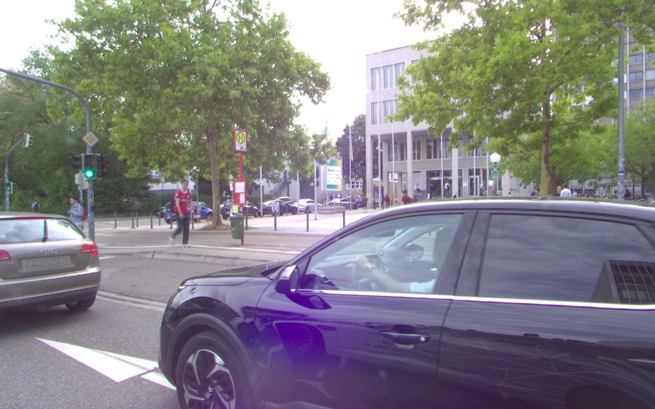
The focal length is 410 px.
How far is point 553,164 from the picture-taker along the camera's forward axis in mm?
12448

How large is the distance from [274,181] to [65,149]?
1551 inches

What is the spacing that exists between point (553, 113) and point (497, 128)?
1.79 metres

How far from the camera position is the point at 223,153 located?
2136 centimetres

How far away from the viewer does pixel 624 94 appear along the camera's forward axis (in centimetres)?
1014

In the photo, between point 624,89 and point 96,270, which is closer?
point 96,270

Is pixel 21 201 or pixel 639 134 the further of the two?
pixel 21 201

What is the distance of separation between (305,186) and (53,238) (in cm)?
6664

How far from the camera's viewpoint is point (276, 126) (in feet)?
58.9

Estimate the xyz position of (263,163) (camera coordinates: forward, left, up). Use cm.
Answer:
(1707, 266, 165)

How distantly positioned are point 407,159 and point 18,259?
59383 mm

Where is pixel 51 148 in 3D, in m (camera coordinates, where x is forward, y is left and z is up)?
(39.21, 26.56, 5.19)

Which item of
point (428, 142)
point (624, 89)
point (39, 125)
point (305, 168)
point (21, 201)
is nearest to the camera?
point (624, 89)

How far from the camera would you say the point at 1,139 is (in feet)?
139

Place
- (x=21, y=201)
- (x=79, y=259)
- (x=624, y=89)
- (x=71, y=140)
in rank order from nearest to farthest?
(x=79, y=259), (x=624, y=89), (x=71, y=140), (x=21, y=201)

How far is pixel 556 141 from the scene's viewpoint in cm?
1275

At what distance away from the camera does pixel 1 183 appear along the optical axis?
38.0 m

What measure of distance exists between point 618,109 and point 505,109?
2953 millimetres

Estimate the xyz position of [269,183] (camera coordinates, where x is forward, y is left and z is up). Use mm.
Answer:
(62189, 8771, 3062)

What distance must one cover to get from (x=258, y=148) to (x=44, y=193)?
38.7 metres

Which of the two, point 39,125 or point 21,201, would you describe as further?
point 39,125

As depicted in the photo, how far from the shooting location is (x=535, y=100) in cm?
905

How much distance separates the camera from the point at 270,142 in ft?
56.4
